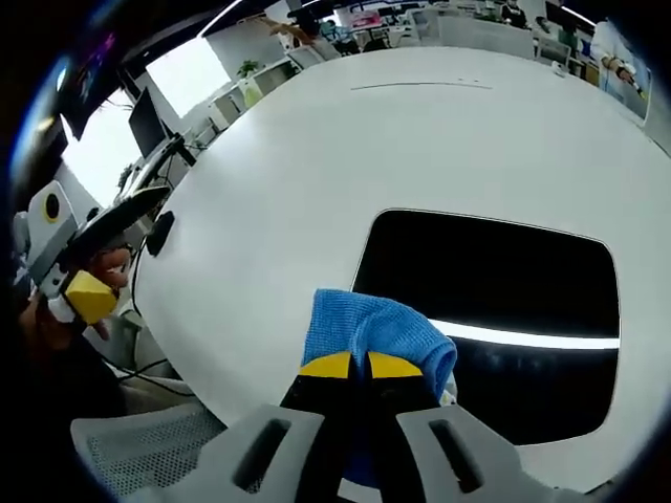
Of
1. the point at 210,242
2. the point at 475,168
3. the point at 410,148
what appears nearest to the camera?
the point at 475,168

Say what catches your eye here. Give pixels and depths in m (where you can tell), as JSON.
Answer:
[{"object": "blue cleaning cloth", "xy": [367, 325], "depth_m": 0.112}, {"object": "grey mesh chair", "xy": [136, 451]}, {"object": "dark rectangular mirror", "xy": [493, 304]}, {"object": "round white table", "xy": [315, 157], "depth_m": 0.269}]

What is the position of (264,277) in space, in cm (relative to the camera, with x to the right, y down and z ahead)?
(-7.7, 2.0, 19.5)

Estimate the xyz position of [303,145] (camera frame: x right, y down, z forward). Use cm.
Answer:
(-6.6, -16.7, 30.0)

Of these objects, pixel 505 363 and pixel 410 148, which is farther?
pixel 410 148

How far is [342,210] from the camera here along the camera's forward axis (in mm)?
204

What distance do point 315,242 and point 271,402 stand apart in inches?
5.59

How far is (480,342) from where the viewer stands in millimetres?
111

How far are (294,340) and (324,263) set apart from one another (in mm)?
67

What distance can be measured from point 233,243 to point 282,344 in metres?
0.143

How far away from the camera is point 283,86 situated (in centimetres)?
67.9

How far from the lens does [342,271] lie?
0.172 meters

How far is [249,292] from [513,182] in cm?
27.4

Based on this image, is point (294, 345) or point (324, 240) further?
point (324, 240)

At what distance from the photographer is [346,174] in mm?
230

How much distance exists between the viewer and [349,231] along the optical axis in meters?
0.189

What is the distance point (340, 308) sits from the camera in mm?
123

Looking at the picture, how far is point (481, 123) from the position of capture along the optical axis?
0.214m
